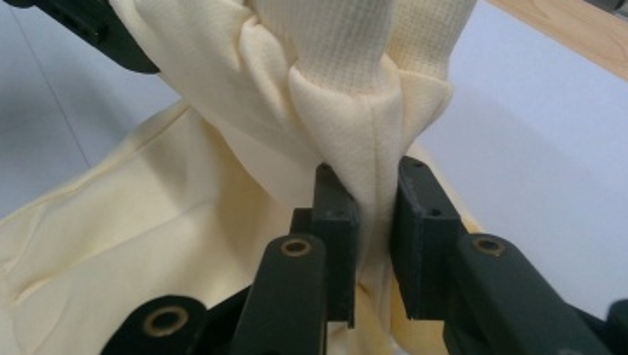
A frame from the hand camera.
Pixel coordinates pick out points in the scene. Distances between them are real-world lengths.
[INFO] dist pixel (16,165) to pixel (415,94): 9.3 in.
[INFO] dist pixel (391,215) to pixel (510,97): 7.3 in.
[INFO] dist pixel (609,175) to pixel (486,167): 2.7 in.
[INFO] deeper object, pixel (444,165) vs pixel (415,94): Pixel (444,165).
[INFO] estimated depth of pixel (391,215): 3.6 in.
